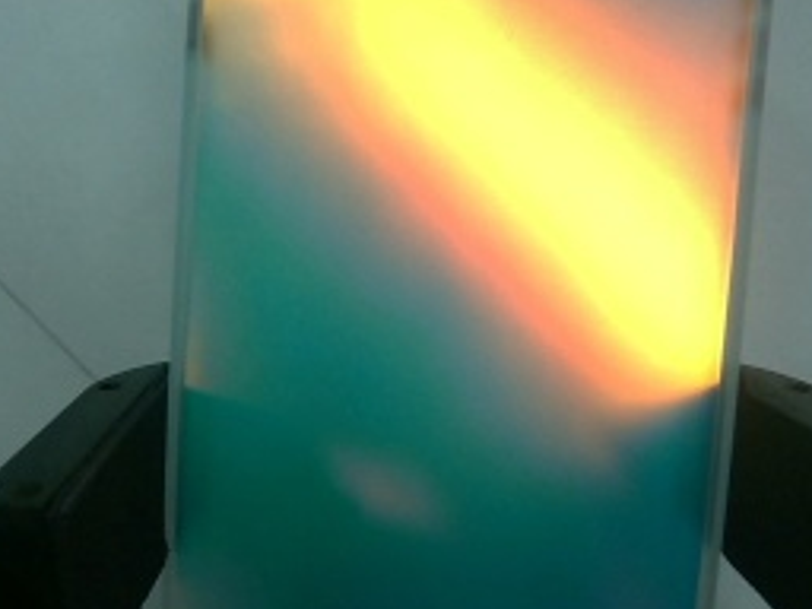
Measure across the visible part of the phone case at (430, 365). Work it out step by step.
Physical span ≈ 6.4 cm
Opposite edges: (175, 353), (733, 381)
Span in pixels = sqrt((733 - 175)^2 + (381 - 353)^2) = 559 px
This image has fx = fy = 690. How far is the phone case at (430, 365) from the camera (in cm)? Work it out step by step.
Depth = focal length * physical span / span in pixels = 690 * 6.4 / 559 = 7.9 cm
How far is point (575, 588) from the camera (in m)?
0.080
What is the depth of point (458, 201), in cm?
7.5
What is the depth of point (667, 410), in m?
0.077
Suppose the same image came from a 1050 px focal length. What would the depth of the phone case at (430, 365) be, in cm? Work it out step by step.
Depth = focal length * physical span / span in pixels = 1050 * 6.4 / 559 = 12.0 cm
